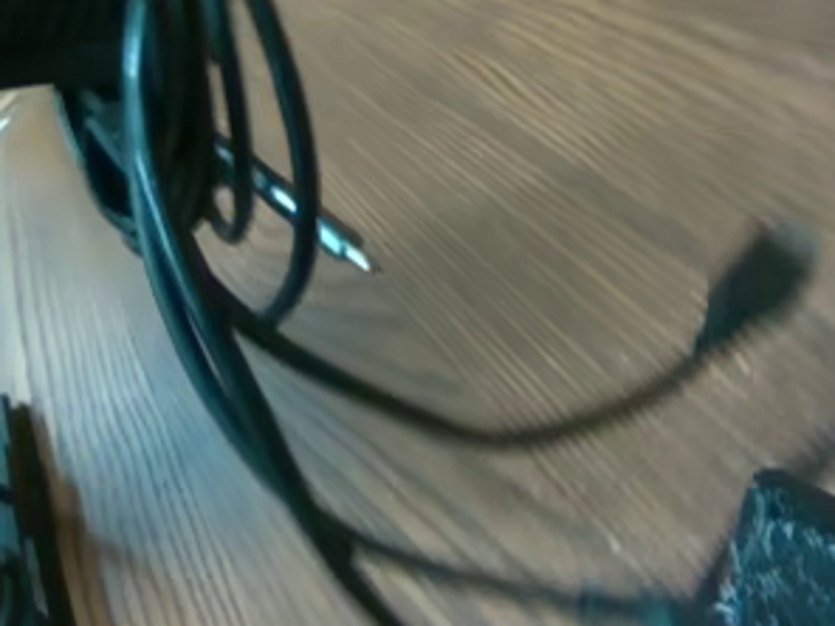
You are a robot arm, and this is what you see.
What's the end-to-end length of the black plug at x=757, y=291?
[A] 29 millimeters [B] 49 millimeters
Answer: B
Can I get the width of the black plug at x=757, y=291?
[A] 21 millimeters [B] 41 millimeters
Answer: A
From the camera, how far is the black plug at x=757, y=291?
[A] 277 millimeters [B] 910 millimeters [C] 502 millimeters
Answer: A
